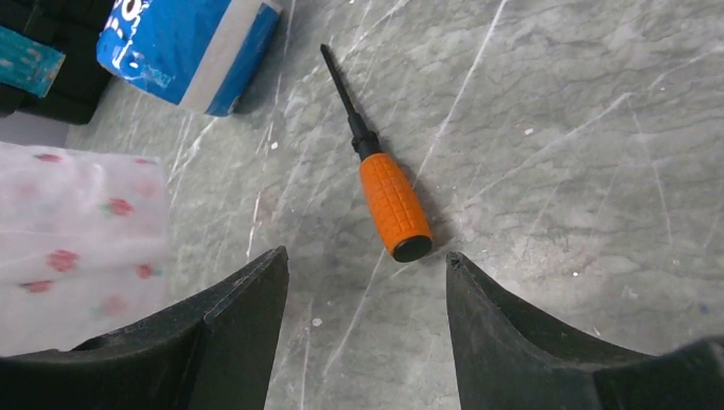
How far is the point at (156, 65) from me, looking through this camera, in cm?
About 32.7 centimetres
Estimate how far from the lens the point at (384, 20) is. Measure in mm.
About 308 millimetres
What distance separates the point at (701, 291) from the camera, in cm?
About 16.8 centimetres
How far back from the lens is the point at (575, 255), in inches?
About 7.9 inches
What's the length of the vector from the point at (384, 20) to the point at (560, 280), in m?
About 0.204 metres
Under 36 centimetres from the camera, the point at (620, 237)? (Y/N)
Y
